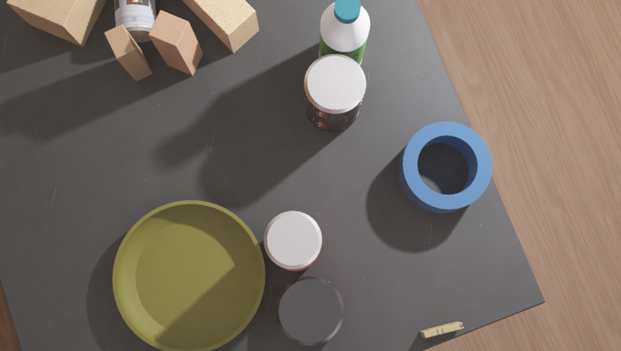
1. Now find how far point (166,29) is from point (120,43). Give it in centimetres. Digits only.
6.4
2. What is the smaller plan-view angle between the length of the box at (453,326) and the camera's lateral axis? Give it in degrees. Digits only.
14
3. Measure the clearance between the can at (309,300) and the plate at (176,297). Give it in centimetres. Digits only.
1.9
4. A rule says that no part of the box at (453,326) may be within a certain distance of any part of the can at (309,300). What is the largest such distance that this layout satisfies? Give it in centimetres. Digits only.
10.1
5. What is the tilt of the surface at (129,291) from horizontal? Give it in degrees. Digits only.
34
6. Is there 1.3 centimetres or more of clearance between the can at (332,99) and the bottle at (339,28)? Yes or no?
no
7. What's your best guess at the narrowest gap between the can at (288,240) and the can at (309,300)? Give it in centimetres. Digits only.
0.9
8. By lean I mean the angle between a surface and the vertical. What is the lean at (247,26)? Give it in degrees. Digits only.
0
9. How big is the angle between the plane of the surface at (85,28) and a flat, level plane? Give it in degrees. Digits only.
90
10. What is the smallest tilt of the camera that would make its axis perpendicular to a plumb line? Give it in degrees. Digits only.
81
